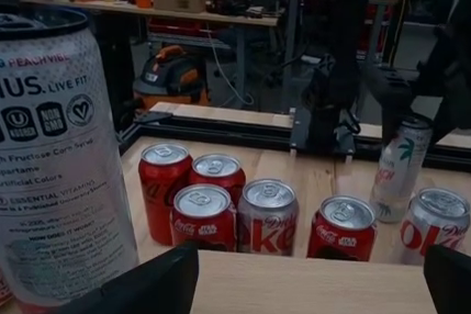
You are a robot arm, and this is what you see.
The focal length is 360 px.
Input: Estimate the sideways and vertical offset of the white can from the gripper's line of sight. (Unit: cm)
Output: Go 9.4 centimetres left and 2.6 centimetres up.
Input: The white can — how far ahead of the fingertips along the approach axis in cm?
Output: 1.9 centimetres.
